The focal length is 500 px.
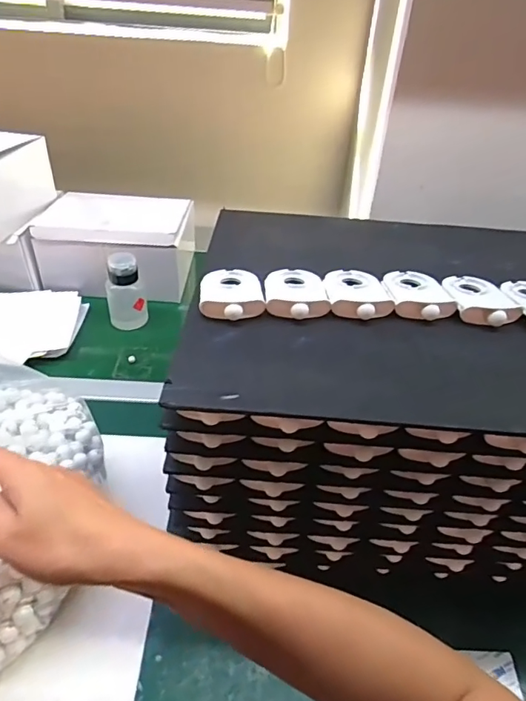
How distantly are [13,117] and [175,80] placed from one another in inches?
32.48

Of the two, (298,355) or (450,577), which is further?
(450,577)

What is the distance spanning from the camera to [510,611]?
1.559 feet

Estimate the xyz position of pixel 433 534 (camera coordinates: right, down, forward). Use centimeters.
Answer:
(15.7, 17.0, 46.1)

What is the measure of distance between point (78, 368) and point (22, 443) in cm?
27.7

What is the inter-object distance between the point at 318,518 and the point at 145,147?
6.414ft

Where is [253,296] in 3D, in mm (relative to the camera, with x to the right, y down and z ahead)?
(-9, -49, 461)

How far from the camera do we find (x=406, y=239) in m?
0.636

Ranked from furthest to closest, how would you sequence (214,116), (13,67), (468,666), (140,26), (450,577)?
(13,67) > (214,116) > (140,26) > (450,577) > (468,666)

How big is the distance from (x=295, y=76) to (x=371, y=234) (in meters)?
1.185

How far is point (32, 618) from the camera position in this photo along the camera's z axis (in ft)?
1.428

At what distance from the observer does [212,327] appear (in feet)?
1.449

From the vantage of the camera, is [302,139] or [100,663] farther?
[302,139]

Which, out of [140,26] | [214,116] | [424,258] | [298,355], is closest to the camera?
[298,355]

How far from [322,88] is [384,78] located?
1.303ft

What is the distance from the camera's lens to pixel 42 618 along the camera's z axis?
0.451 m

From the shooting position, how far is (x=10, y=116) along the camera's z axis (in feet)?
7.009

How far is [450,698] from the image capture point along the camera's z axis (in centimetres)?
28.5

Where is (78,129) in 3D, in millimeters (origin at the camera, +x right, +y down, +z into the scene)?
(-791, -950, 2150)

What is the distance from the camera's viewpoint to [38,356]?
74.9 centimetres

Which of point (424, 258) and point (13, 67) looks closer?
point (424, 258)

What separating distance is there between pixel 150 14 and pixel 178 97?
29.0 centimetres

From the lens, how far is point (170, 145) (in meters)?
1.981
